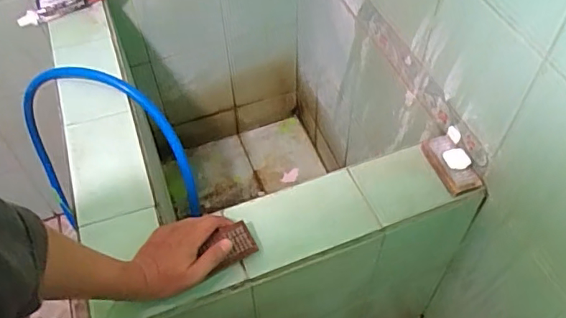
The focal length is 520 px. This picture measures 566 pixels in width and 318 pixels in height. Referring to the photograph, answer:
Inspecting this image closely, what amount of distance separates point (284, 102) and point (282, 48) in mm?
192

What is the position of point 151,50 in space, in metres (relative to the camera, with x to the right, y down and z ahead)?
(-0.368, -0.303, 1.453)

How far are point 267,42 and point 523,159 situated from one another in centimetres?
99.5

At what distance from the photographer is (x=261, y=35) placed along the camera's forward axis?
153.1 cm

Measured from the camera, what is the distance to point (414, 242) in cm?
83.6

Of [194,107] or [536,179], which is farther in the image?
[194,107]

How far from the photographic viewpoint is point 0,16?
118.2 centimetres

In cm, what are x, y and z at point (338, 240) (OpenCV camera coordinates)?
(7.8, 11.4, 73.0)

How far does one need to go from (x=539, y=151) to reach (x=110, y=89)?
29.22 inches

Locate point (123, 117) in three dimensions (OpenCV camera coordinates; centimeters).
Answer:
(-28.0, -7.3, 91.3)

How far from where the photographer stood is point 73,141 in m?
0.880

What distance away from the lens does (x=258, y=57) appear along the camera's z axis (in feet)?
5.149

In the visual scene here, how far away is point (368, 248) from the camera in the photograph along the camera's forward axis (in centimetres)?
76.3

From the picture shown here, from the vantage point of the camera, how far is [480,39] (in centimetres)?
68.7

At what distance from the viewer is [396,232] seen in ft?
2.494

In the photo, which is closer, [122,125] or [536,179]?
[536,179]

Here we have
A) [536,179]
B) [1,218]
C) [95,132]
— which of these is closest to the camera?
[1,218]

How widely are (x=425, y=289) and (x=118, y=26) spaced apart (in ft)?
3.320

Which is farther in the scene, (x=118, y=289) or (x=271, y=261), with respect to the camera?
(x=271, y=261)

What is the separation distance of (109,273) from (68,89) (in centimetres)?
51.8

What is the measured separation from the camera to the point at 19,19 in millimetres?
1132

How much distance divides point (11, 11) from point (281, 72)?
2.458 ft

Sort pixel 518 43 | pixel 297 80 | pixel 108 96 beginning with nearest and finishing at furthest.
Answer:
pixel 518 43 < pixel 108 96 < pixel 297 80
